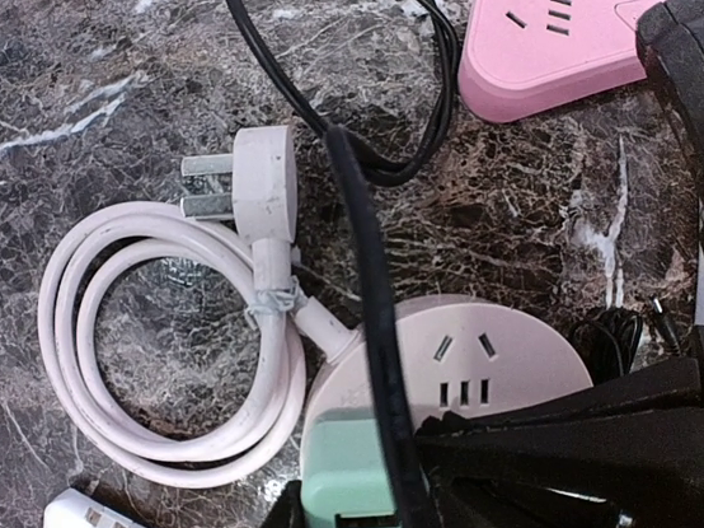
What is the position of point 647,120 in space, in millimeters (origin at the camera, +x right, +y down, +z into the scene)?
(127, -62, 151)

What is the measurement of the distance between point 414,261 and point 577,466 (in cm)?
9.1

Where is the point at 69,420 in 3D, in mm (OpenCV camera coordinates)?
(-121, 66, 151)

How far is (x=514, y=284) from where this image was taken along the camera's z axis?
0.499ft

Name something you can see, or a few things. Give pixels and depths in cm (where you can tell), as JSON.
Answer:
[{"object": "mint-green plug", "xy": [343, 487], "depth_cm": 7.5}, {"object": "pink power strip", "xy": [572, 23], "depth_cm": 11.5}, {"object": "black cable", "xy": [369, 214]}, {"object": "round white socket", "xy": [510, 355], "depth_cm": 12.2}]

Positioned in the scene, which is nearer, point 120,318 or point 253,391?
point 253,391

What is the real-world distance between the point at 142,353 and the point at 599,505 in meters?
0.158

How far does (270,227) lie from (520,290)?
0.305 feet

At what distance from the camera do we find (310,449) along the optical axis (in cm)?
9.2

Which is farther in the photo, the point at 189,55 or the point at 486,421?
the point at 189,55

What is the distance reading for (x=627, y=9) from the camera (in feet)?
0.364

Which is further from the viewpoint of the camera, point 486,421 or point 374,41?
point 374,41

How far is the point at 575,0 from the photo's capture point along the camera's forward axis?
11.4 centimetres

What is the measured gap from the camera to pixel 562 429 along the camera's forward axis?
0.274 feet

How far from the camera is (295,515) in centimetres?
7.6

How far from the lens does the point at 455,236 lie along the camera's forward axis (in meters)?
0.151

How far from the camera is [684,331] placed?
154 millimetres

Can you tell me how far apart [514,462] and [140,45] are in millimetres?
191
